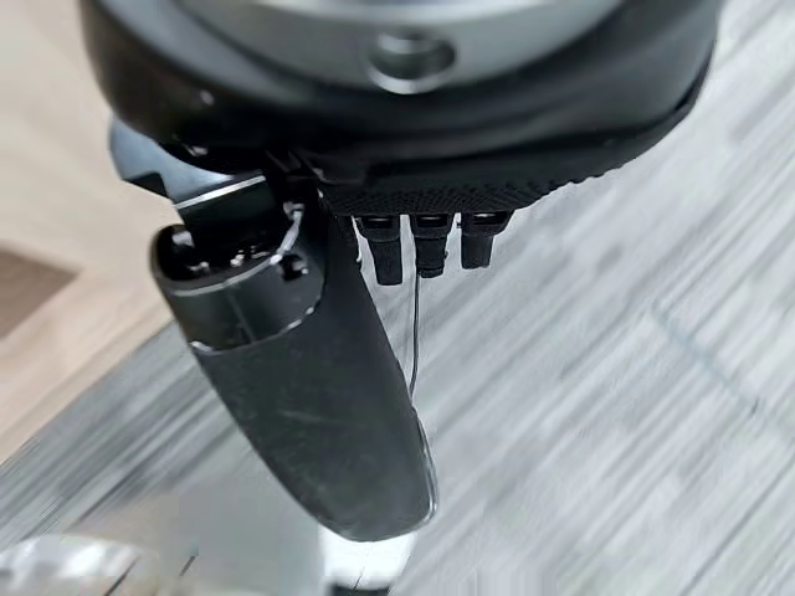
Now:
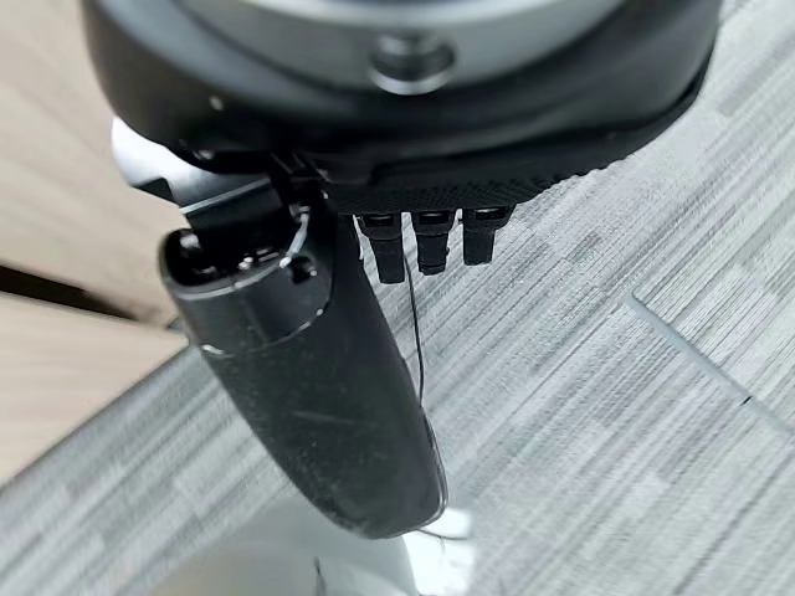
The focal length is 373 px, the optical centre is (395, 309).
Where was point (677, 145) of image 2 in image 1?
[693, 166]
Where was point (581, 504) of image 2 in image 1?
[606, 506]
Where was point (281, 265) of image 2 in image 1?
moved
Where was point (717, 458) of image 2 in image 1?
[729, 462]
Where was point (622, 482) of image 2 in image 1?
[644, 484]
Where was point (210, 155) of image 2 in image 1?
on the gripper
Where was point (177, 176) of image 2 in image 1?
on the gripper
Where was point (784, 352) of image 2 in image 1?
[788, 363]
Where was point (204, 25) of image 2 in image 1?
on the gripper
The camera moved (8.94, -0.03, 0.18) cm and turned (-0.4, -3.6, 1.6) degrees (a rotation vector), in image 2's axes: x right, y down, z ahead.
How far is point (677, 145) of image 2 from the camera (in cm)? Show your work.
Match in image 1: (693, 166)
Lens distortion: small
With the camera's turn undone = (693, 166) rotated by (0.4, 3.6, -1.6) degrees = (730, 146)
Shift in x = 730 − 677 = 53 px
Pixels from centre = 730 − 395 = 335 px
Depth = (focal length × move right − pixels from centre × move ahead) / shift = (373 × 8.94 − 335 × 0.18) / 53 = (3334.62 − 60.3) / 53 = 3274.32 / 53 = 61.8 cm
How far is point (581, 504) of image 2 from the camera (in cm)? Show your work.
Match in image 1: (606, 506)
Lens distortion: small
With the camera's turn undone = (606, 506) rotated by (0.4, 3.6, -1.6) degrees = (643, 504)
Shift in x = 643 − 581 = 62 px
Pixels from centre = 643 − 395 = 248 px
Depth = (focal length × move right − pixels from centre × move ahead) / shift = (373 × 8.94 − 248 × 0.18) / 62 = (3334.62 − 44.64) / 62 = 3289.98 / 62 = 53.1 cm
